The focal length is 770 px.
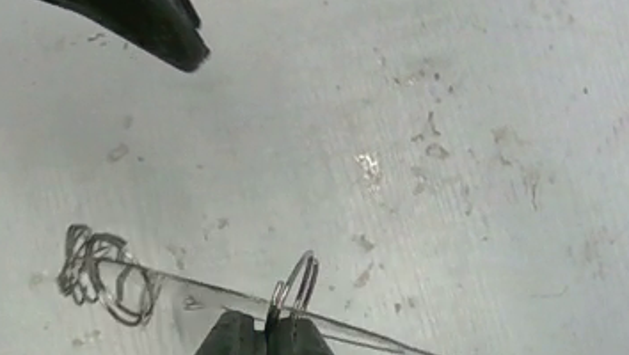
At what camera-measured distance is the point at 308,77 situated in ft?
1.259

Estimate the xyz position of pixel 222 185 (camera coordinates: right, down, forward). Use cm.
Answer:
(-4.4, 0.4, 37.1)

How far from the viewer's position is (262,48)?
0.388 metres

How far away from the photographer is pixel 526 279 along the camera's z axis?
14.03 inches

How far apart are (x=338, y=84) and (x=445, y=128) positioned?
56 mm

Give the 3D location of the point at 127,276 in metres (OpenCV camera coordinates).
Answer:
(-0.089, 0.047, 0.361)

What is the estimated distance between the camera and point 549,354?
34.8 cm

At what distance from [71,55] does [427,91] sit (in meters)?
0.178

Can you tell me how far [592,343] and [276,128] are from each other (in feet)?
0.580

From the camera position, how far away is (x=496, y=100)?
1.243ft

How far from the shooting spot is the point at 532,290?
1.165 feet

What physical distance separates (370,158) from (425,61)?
0.184 feet

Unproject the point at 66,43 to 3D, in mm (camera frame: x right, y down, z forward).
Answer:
(-126, -68, 392)

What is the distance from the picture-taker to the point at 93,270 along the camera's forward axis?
14.24 inches

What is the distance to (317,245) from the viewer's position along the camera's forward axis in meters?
0.362

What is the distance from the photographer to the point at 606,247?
0.359 metres

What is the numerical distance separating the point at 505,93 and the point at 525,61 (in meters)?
0.019

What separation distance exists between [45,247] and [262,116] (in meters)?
0.122
